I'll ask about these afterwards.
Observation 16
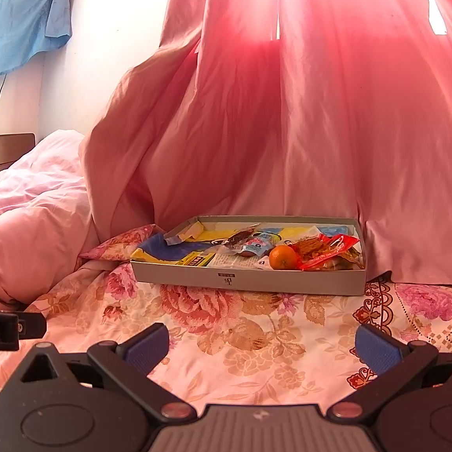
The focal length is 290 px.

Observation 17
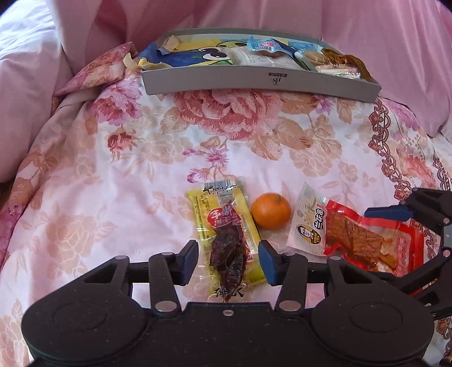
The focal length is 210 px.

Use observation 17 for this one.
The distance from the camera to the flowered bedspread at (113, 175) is two hundred twenty millimetres.
